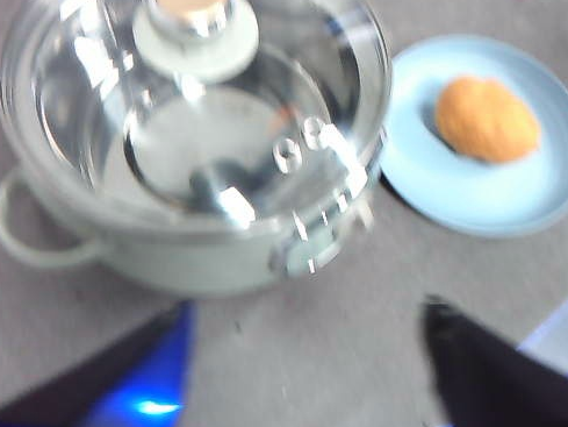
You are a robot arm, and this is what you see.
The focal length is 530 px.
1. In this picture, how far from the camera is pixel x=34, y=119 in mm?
323 millimetres
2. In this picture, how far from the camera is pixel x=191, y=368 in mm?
398 millimetres
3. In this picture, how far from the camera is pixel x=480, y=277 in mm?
431 millimetres
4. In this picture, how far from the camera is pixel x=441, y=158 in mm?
468 millimetres
